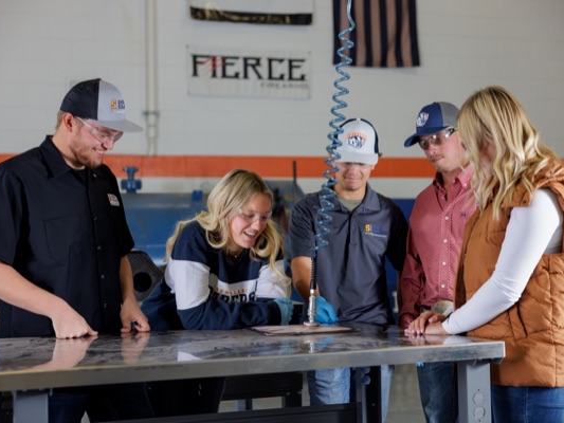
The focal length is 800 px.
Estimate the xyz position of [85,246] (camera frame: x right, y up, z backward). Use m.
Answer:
(-0.57, -0.10, -2.32)

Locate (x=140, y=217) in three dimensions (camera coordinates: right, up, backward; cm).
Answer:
(-102, -4, -575)

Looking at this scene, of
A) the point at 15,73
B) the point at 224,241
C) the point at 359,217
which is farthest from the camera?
the point at 15,73

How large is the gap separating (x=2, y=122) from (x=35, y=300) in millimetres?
4503

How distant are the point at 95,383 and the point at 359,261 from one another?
56.2 inches

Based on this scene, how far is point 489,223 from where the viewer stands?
2.04 metres

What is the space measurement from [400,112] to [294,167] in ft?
4.36

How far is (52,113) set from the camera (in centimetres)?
634

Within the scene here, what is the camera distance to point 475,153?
80.1 inches

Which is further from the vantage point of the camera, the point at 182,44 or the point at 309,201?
the point at 182,44

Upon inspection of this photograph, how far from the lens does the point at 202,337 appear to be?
7.36 feet

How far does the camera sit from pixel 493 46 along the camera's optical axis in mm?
7202

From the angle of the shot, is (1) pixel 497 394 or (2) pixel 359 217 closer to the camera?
(1) pixel 497 394

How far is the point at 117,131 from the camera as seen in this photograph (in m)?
2.35

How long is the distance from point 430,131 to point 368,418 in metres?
1.10

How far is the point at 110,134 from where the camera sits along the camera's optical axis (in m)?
2.35

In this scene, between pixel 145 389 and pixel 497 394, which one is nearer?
pixel 497 394

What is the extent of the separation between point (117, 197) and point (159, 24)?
4.25m

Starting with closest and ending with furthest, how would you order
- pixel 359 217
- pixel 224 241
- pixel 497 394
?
pixel 497 394 → pixel 224 241 → pixel 359 217

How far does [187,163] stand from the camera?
21.6 feet

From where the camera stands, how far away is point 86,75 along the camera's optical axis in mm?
6373

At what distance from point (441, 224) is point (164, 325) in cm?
105

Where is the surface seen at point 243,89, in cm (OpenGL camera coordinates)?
(-32, 102, -667)
